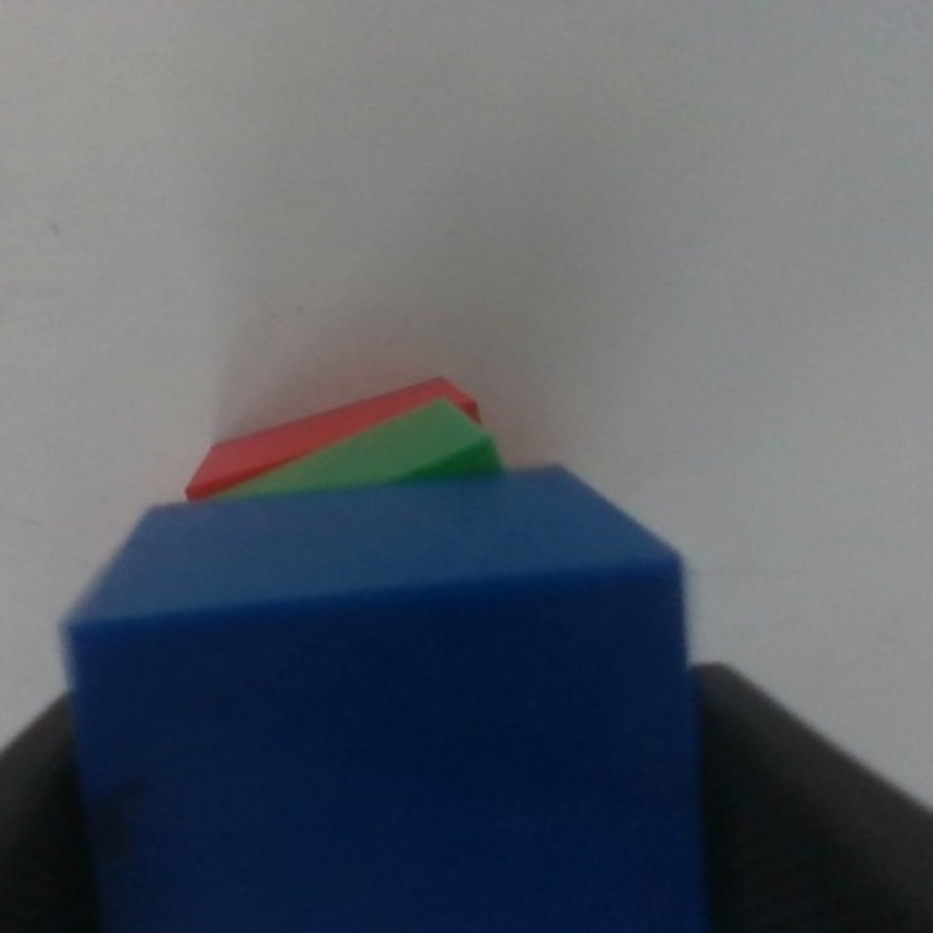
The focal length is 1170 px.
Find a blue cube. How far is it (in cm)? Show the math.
Pixel: (384, 711)
Edges: (75, 723), (694, 695)
Apparent span = √((694 − 75)² + (723 − 695)²) = 620 px
Actual span ≈ 5.4 cm
Depth = focal length × actual span ÷ apparent span = 1170 × 5.4 ÷ 620 = 10.2 cm
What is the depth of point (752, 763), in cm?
9.5
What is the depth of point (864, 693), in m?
0.265
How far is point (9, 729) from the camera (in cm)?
25.0
